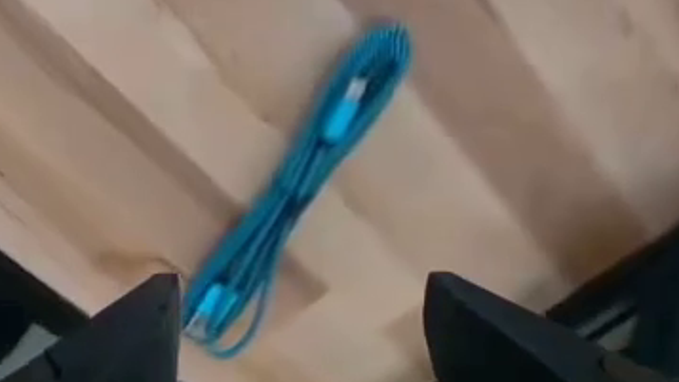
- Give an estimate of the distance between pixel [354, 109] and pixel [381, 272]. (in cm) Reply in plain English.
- The 3D distance between pixel [354, 109] and pixel [381, 272] comes to 9.4 centimeters.
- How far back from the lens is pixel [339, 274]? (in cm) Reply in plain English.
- From the viewpoint of this photo, pixel [339, 274] is 30.9 centimeters away.
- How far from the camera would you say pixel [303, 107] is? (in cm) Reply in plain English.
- Along the camera's viewing axis, pixel [303, 107] is 26.3 centimeters out.
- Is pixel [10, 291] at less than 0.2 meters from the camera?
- nope
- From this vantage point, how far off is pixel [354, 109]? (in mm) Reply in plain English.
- Along the camera's viewing axis, pixel [354, 109] is 256 millimeters out.
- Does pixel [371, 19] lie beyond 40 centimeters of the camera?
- nope
